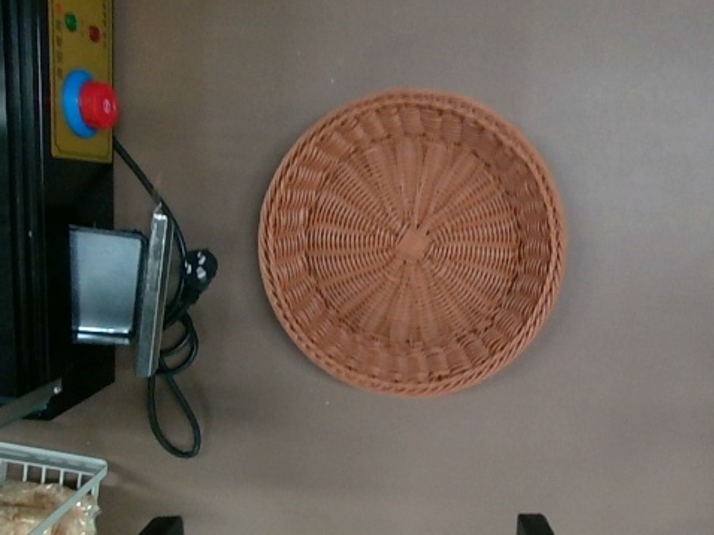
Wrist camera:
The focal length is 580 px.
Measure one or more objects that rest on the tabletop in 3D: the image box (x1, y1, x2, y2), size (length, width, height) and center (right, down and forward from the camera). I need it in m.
- round wicker basket: [258, 90, 566, 396], [0.280, 0.280, 0.054], [0.056, -0.022, 0.571] m

